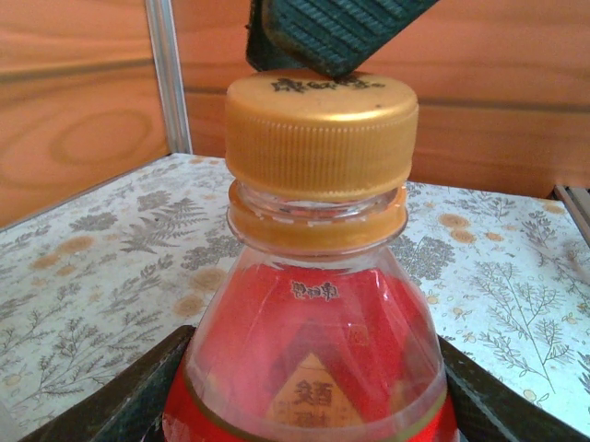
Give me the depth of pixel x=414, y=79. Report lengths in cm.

58 cm

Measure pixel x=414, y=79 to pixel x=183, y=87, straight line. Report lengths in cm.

47 cm

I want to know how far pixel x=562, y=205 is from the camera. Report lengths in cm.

52 cm

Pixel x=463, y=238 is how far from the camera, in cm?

44 cm

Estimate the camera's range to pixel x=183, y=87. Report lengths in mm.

761 mm

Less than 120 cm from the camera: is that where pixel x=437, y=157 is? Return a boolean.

true

